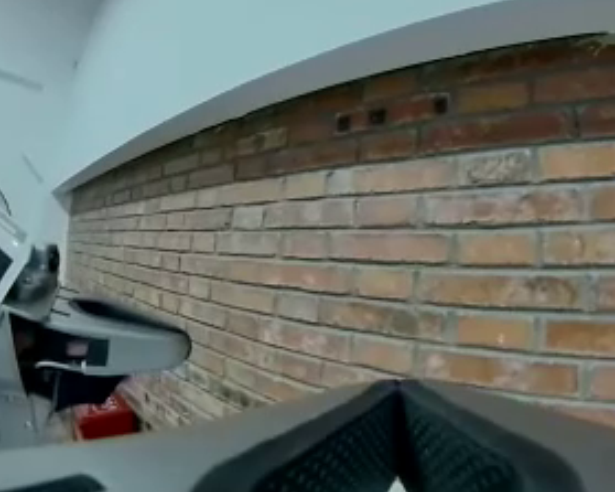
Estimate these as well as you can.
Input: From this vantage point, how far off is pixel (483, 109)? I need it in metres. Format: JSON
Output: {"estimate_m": 0.409}
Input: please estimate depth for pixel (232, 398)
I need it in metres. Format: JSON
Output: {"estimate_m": 0.774}
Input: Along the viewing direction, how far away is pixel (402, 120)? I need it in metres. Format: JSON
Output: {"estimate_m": 0.503}
